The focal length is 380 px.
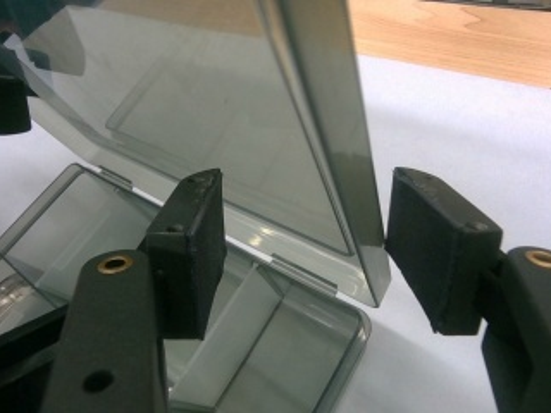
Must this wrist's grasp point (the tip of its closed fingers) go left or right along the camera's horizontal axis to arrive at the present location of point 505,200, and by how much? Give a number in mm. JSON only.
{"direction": "right", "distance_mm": 104}

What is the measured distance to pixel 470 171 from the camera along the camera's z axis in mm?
197

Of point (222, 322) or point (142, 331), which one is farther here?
point (222, 322)

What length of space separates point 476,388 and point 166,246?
0.461 feet

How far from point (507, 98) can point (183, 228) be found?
0.219m

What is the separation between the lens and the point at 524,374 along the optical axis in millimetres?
64

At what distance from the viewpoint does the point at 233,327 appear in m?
0.157

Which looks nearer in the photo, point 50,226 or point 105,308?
point 105,308

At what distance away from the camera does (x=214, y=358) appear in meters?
0.153

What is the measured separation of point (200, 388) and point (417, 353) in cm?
9.3

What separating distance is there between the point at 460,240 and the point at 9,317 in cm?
20.2

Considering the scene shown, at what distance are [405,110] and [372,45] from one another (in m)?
0.106

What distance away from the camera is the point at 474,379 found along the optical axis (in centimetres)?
14.9

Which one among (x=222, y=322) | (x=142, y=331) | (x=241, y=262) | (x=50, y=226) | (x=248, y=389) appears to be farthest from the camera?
(x=50, y=226)

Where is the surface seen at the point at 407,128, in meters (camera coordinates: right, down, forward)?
(0.079, -0.047, 0.224)

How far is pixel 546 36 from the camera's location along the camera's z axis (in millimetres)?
260

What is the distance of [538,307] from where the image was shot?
5.9 cm

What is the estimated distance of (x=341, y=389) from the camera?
0.510 ft

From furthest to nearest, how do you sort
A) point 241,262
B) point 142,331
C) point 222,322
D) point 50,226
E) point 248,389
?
point 50,226 > point 241,262 > point 248,389 > point 222,322 > point 142,331

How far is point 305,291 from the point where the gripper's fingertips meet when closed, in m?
0.079

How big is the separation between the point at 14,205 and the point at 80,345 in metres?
0.291

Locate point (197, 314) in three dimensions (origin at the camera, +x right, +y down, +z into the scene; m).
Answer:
(-0.016, 0.022, 0.078)

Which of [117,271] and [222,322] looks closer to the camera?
[117,271]

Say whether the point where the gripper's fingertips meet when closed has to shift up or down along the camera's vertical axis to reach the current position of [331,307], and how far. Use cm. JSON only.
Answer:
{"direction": "down", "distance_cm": 4.1}

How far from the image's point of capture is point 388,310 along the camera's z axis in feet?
0.568

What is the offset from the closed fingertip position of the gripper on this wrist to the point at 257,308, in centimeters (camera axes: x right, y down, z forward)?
(-1.8, 4.0, 5.7)

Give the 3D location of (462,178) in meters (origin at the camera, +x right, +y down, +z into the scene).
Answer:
(0.099, -0.015, 0.197)
